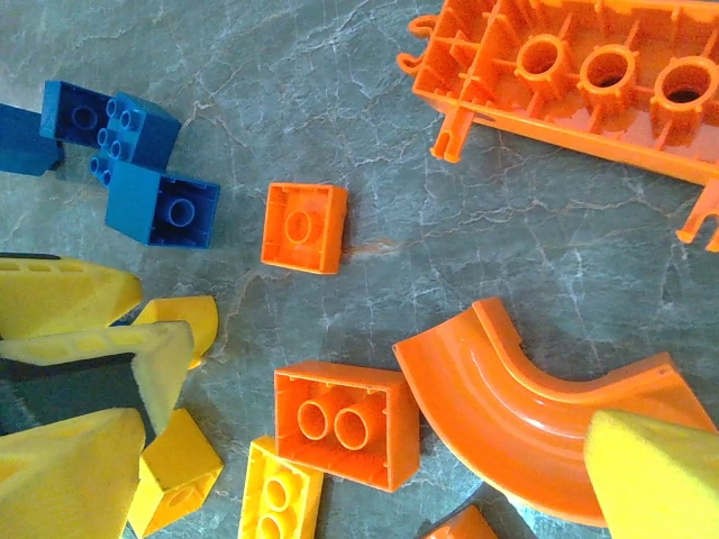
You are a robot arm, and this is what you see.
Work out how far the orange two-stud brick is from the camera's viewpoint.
roughly 14.3 centimetres
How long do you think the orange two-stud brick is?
roughly 5.1 centimetres
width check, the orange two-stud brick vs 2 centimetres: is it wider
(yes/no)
yes
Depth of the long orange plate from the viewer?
roughly 11.1 centimetres
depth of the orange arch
roughly 12.0 centimetres
